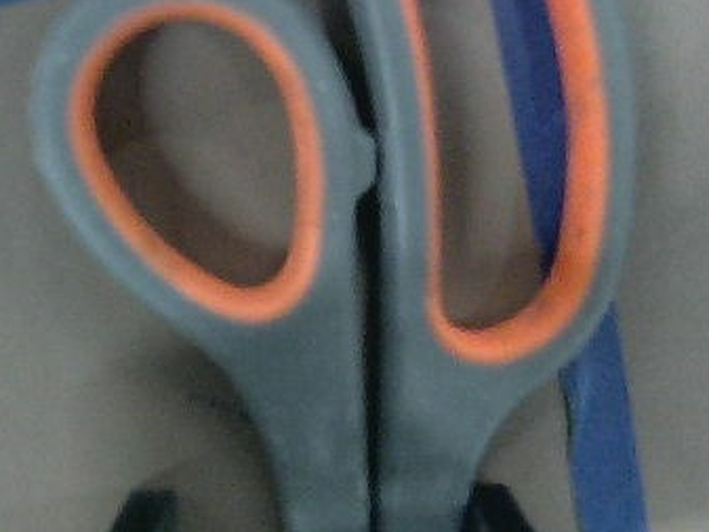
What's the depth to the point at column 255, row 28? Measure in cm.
12.7
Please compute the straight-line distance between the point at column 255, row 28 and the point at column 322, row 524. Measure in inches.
2.8
